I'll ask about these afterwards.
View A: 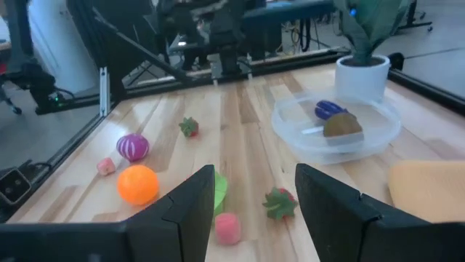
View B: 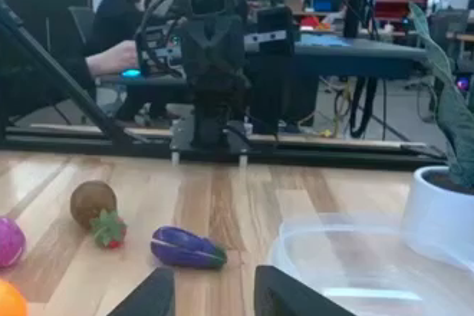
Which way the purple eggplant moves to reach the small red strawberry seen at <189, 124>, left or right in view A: left.
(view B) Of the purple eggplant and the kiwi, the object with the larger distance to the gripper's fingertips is the kiwi.
